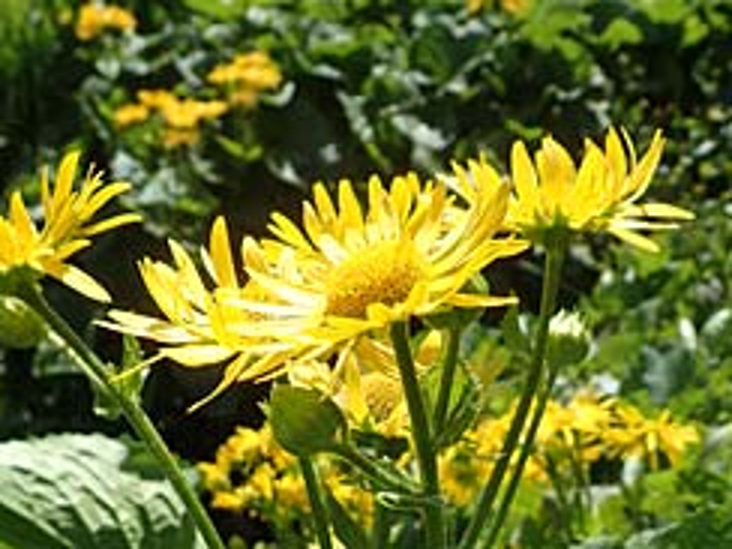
From where the picture was taken, the yellow daisy-like flower at x=325, y=277 is about 51.5 cm away.
In the comparison between pixel x=103, y=538 and pixel x=316, y=319, the closer to the camera is pixel x=316, y=319.
Checking pixel x=25, y=526 against pixel x=343, y=256, the farther from the camera turns out to be pixel x=25, y=526.
The flower center disc at x=373, y=280 is at a depth of 50.8 cm.
From the viewpoint of this photo, the flower stalk at x=211, y=547 is 53.9 cm away.
